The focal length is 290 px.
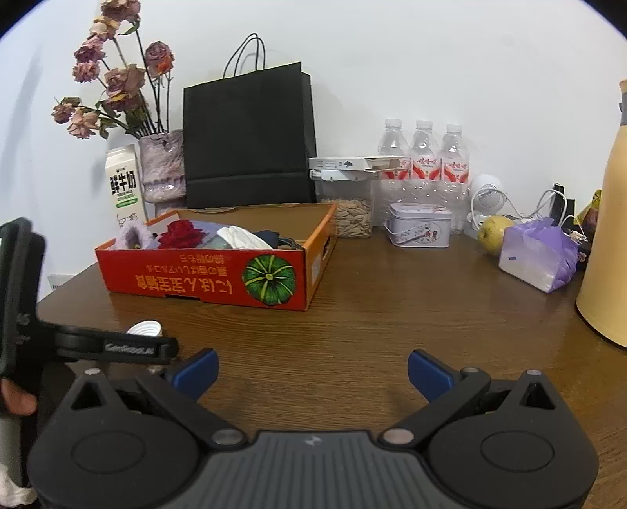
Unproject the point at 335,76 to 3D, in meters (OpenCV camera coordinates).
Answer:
(0.041, -0.415, 0.481)

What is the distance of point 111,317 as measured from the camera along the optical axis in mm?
307

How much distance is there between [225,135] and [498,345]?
20.77 inches

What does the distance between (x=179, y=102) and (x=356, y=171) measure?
473mm

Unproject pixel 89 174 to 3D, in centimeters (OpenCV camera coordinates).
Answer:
(-70.0, -33.6, 65.7)

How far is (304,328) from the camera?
28.4 cm

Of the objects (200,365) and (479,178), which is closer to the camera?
(200,365)

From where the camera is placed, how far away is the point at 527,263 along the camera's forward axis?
0.33 metres

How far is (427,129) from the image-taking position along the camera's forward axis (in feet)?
1.56

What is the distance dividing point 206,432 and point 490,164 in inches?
25.94

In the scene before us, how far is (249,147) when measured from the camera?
47.0 cm

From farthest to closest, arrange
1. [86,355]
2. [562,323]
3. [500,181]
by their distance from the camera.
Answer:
[500,181]
[562,323]
[86,355]

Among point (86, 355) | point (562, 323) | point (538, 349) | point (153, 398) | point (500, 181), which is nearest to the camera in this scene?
point (153, 398)

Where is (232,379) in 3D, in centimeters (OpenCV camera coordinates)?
(-6.7, 7.9, 22.2)

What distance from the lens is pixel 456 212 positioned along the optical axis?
519 mm

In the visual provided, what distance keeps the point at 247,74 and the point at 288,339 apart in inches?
18.10

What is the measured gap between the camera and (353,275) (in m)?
0.39

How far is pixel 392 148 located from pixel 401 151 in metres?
0.02

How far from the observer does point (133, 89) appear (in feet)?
1.22

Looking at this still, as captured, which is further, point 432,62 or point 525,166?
point 525,166

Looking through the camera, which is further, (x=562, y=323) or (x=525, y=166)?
(x=525, y=166)

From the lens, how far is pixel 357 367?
0.758ft

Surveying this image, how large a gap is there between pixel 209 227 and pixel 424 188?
39.3cm
